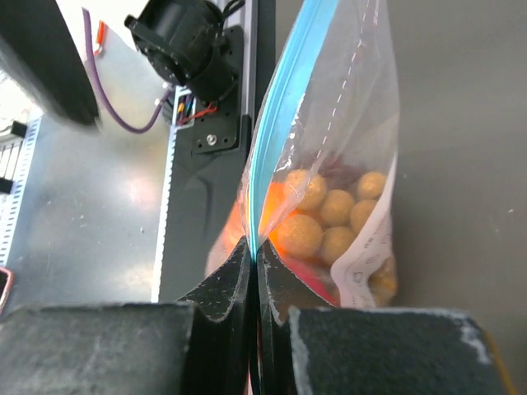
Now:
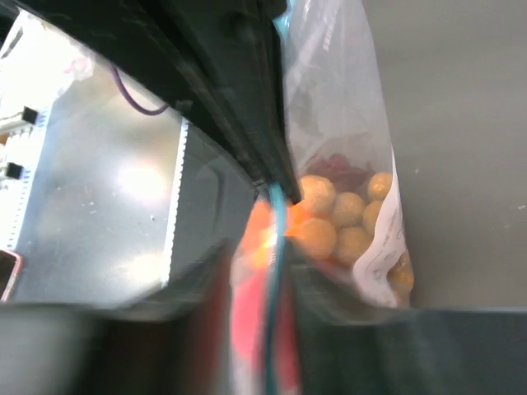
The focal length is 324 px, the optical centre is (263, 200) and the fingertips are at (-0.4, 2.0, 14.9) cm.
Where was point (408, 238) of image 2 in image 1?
[395, 243]
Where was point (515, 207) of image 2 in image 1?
[505, 211]
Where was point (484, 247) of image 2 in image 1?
[474, 252]
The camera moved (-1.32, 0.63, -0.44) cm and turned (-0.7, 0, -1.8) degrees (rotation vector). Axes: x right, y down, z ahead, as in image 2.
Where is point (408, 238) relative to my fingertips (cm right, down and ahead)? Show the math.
Same point in image 1: (395, 243)
Lens distortion: small, but there's too little parallax to triangulate reliably
Depth ≈ 31.6 cm
Right of the camera = (x − centre x) × depth / focal length = (408 − 263) × 31.6 / 324 = 14.1 cm
Down from the camera = (y − centre y) × depth / focal length = (238 − 200) × 31.6 / 324 = 3.7 cm
Offset = (right, down, depth) − fingertips = (14.1, 3.7, 31.6) − (-0.4, 2.0, 14.9) = (14.5, 1.7, 16.7) cm
Between the fingers? no
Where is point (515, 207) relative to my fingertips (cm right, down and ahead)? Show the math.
Same point in image 1: (505, 211)
Lens distortion: small
Corrected for the turn = (505, 211) rotated by (0.7, 0, 1.8) degrees = (504, 215)
Parallax in x = 504 − 515 = -11 px
Pixels from centre = 504 − 263 = 241 px
Depth = (focal length × move right − pixels from centre × move ahead) / parallax = (324 × (-1.32) − 241 × (-0.44)) / (-11) = (-427.68 − (-106.04)) / (-11) = -321.64 / (-11) = 29.2 cm
Right of the camera ≈ 23.0 cm
Down from the camera ≈ 0.7 cm
Offset = (right, down, depth) − fingertips = (23.0, 0.7, 29.2) − (-0.4, 2.0, 14.9) = (23.4, -1.3, 14.3) cm
Between the fingers? no
